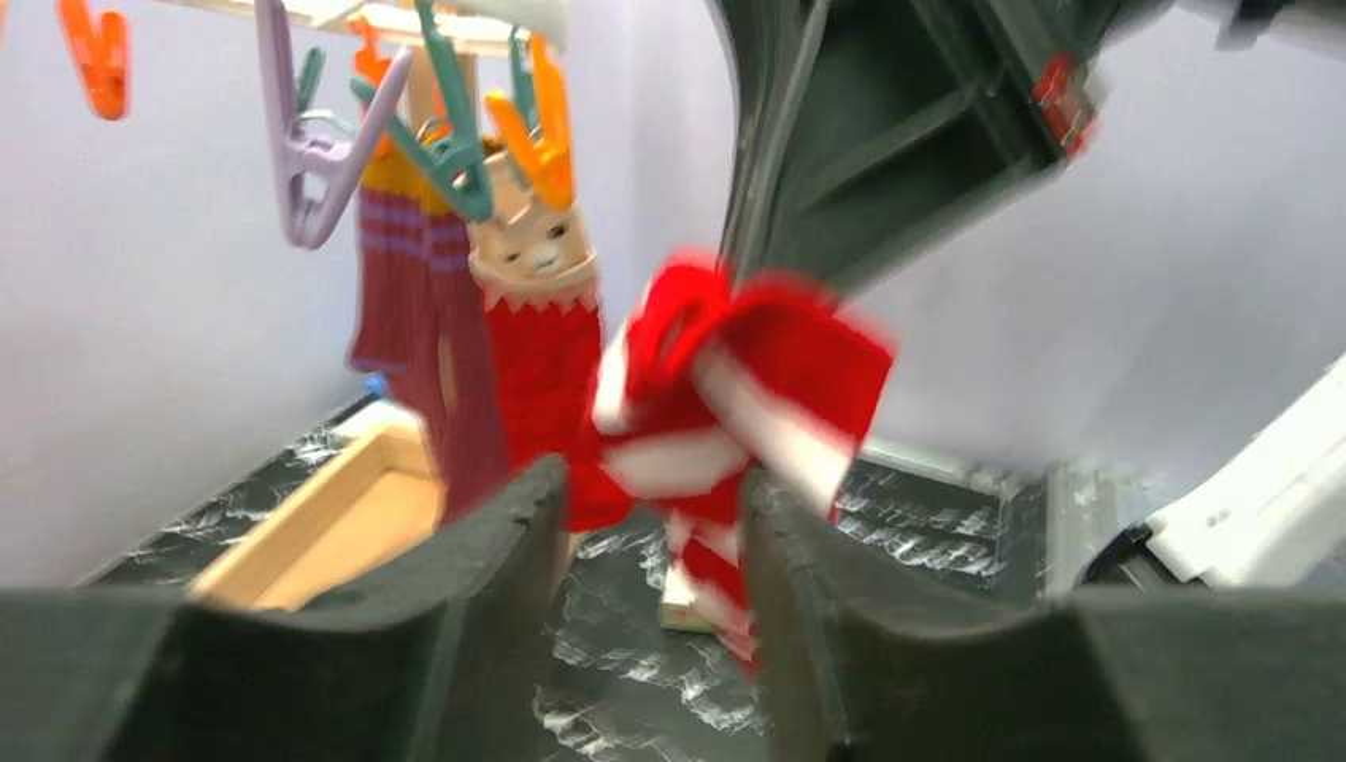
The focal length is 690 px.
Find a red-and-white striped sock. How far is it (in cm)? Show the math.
Pixel: (740, 377)
Edges: (597, 374), (832, 504)
Size in the image = √((832 − 597)² + (504 − 374)²) = 269 px
Physical size ≈ 5.5 cm
Depth = focal length × physical size ÷ size in the image = 690 × 5.5 ÷ 269 = 14.1 cm
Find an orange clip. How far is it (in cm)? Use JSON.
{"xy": [100, 54], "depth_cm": 37.7}
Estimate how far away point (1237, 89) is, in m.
0.513
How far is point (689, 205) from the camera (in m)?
0.752
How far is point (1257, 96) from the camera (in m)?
0.510
